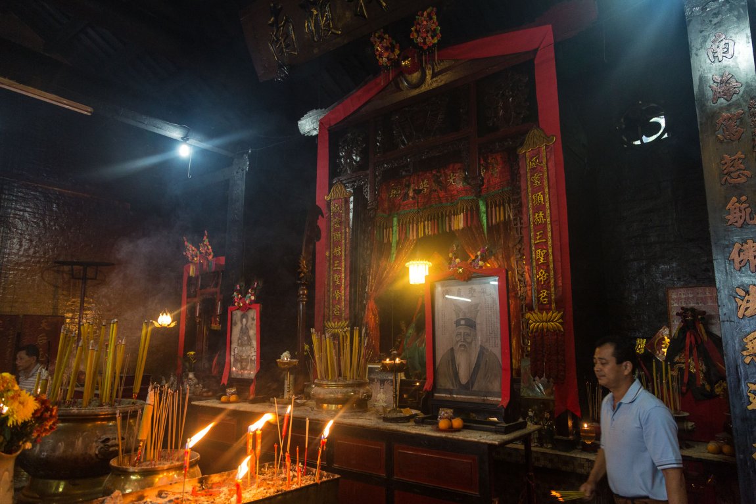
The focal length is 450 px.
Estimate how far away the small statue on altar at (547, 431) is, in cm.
417.6
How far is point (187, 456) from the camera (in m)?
1.886
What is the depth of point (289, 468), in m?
2.139
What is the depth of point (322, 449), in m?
2.130
